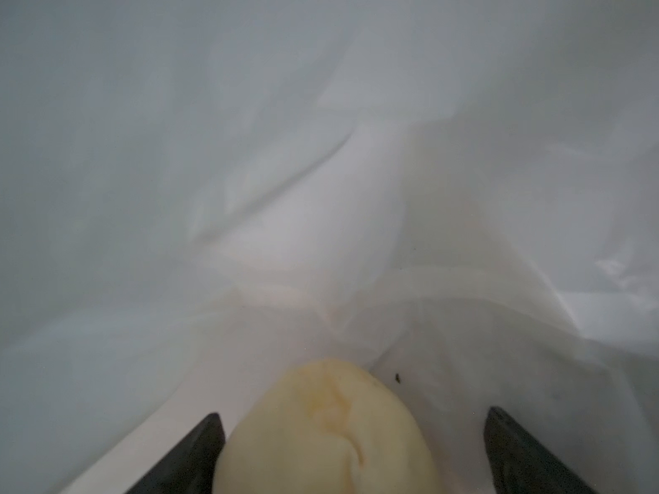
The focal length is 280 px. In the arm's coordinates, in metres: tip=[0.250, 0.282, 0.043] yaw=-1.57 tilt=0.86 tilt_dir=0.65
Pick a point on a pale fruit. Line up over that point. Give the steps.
Pale fruit: at (364, 454)
Going straight down, the gripper lands at: (347, 422)
Offset right in the picture ≈ 0.012 m
Offset up in the picture ≈ -0.003 m
Picture right, in the arm's axes = (cos(yaw), sin(yaw)) = (cos(-1.57), sin(-1.57)) = (0.001, -1.000)
Picture up, in the arm's axes = (-sin(yaw), cos(yaw)) = (1.000, 0.001)
Move = offset right · picture right + offset up · picture up = 0.012 · (0.001, -1.000) + (-0.003) · (1.000, 0.001) = (-0.003, -0.012) m
New position = tip + move = (0.250, 0.282) + (-0.003, -0.012) = (0.247, 0.270) m
Distance to move = √((-0.003)² + (-0.012)²) = 0.012 m
Already lined up (within 0.02 m)? 0.012 < 0.02, so yes
